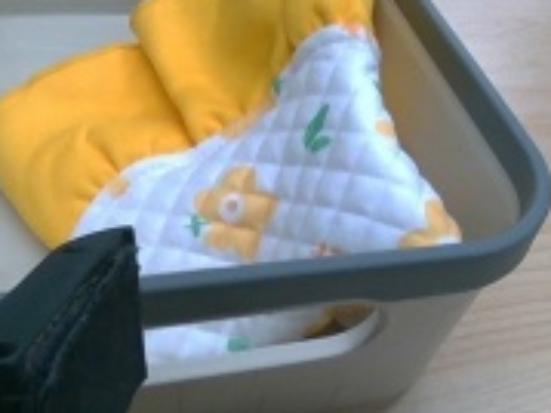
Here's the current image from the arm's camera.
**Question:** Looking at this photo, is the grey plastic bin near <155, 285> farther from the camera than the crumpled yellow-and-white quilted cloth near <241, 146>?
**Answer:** No

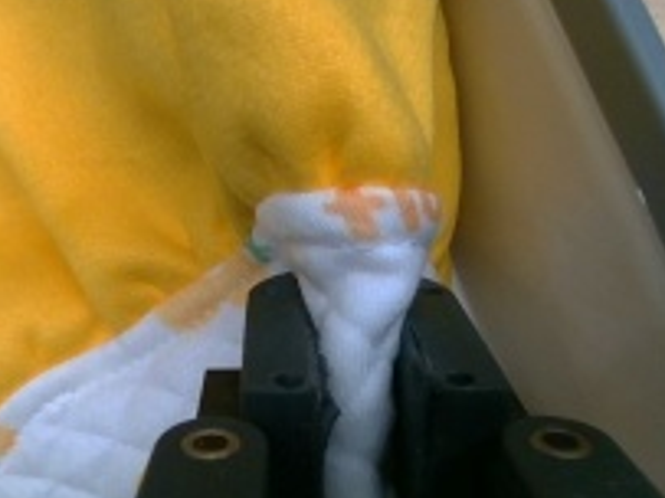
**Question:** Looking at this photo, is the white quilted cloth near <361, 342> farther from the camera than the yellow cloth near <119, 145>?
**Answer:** No

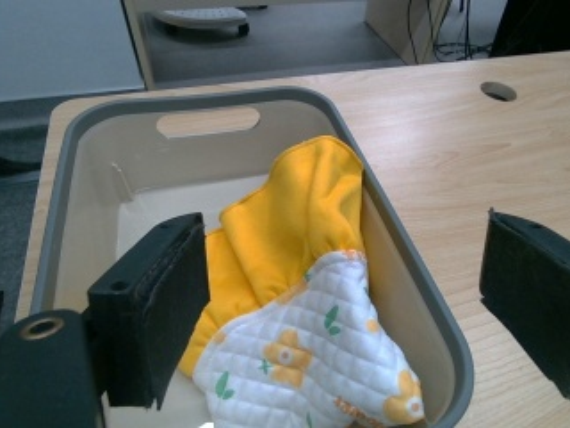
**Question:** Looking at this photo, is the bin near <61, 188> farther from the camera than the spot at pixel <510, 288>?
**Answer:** Yes

